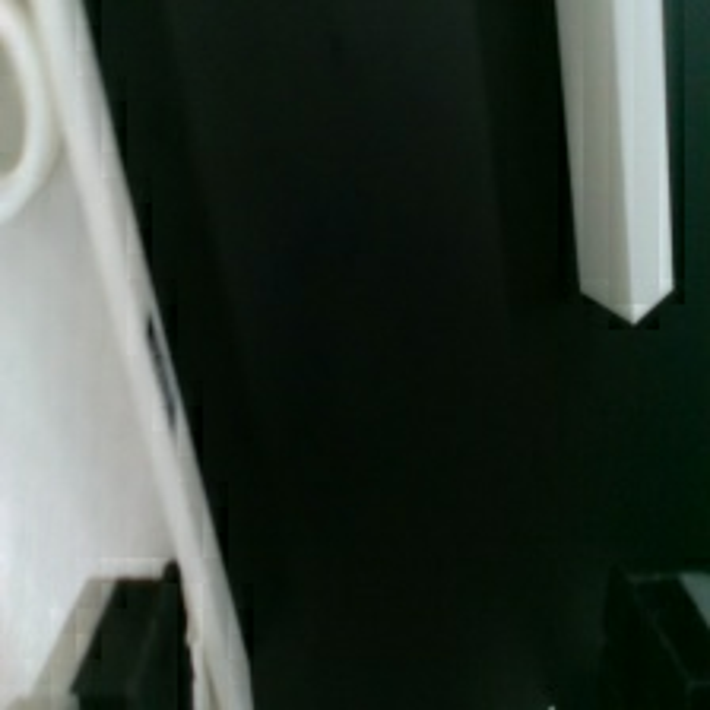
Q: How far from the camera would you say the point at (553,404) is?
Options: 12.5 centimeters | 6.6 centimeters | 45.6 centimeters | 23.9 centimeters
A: 23.9 centimeters
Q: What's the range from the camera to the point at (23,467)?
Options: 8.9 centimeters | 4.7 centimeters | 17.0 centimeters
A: 17.0 centimeters
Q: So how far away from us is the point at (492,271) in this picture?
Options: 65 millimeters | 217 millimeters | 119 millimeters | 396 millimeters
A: 217 millimeters
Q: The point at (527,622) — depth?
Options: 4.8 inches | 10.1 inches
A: 10.1 inches
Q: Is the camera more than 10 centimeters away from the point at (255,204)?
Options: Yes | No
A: Yes
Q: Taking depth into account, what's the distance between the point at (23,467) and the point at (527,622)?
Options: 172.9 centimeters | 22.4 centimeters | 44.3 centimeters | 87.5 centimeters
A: 22.4 centimeters
